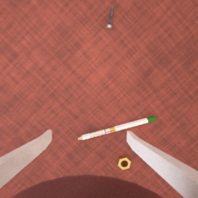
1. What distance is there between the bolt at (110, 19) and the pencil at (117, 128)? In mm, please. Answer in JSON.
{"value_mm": 165}
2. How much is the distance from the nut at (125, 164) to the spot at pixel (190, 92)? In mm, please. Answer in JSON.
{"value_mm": 159}
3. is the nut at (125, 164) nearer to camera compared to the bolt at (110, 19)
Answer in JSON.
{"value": false}
